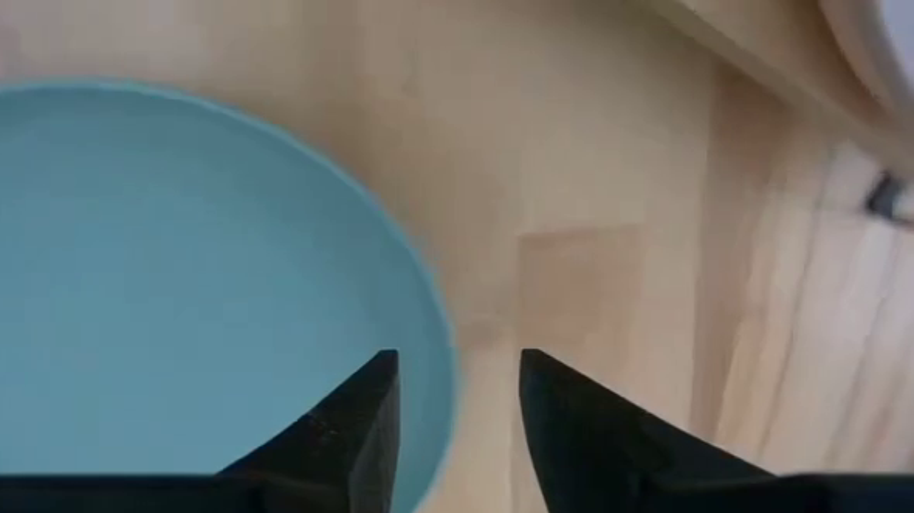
the light blue plate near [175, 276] axial distance ahead of gripper: 4.6 centimetres.
the light blue plate left or right of hand: Left.
the light blue plate vert. offset from the tool axis, wrist cam: Up 0.4 centimetres.
